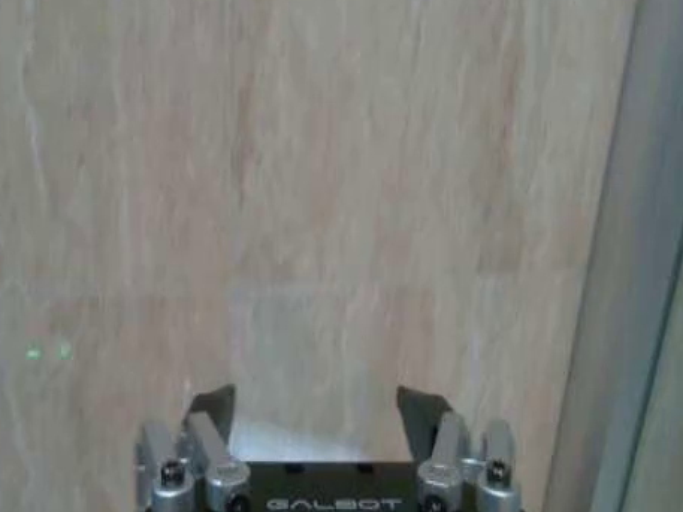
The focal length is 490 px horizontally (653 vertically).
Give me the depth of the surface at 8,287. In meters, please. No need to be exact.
0.26 meters
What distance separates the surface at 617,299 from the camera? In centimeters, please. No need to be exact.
33 centimeters
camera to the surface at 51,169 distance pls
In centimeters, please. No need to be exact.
25 centimeters
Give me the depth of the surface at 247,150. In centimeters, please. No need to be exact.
27 centimeters
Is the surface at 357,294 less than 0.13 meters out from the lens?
no
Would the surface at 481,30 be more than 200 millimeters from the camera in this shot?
yes
